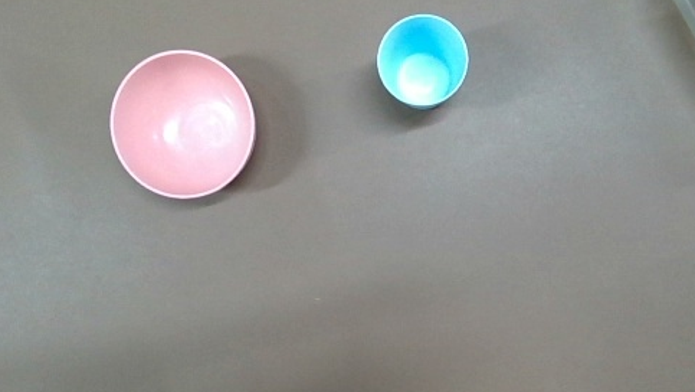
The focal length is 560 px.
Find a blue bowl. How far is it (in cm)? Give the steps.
Location: (423, 56)
Opposite edges: (390, 92), (454, 28)
Size in pixels = √((454 − 390)² + (92 − 28)²) = 91 px
True size ≈ 8.2 cm
Distance = focal length × true size ÷ size in pixels = 560 × 8.2 ÷ 91 = 50.5 cm
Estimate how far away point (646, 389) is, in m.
0.56
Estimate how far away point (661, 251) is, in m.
0.55
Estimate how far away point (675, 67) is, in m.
0.53
